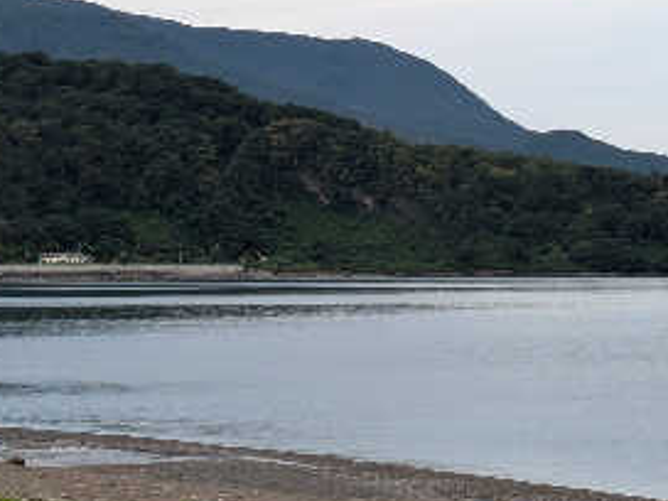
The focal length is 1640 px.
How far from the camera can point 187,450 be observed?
52355mm

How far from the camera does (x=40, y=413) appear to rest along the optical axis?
6526 cm

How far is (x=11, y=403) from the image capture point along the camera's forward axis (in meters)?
69.8

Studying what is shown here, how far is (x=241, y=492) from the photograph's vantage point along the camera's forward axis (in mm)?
39142

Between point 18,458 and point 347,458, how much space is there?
12.1m

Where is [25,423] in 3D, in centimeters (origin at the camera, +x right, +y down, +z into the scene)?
(-1132, 636, 6094)

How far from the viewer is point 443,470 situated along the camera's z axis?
1976 inches

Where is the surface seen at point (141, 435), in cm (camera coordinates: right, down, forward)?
(-672, 647, 5776)

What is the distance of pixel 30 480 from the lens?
38.0 meters

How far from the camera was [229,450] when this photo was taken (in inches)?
2093

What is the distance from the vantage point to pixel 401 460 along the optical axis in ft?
175

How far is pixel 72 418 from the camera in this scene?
63.7 m

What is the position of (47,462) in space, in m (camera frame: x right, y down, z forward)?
(-7.98, 5.93, 46.33)
